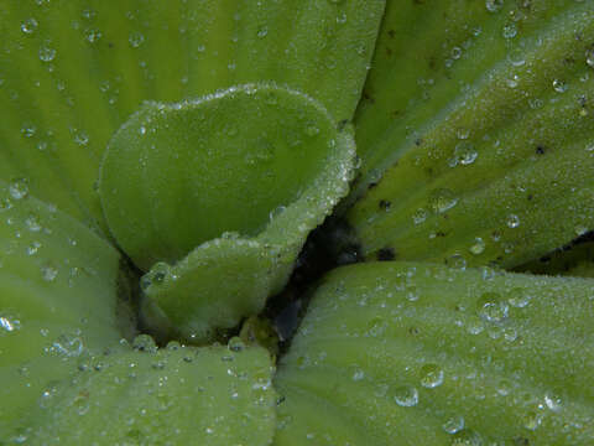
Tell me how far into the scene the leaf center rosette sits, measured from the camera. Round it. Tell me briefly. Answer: It's 9 cm away.
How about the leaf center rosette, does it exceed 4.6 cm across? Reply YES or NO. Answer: NO
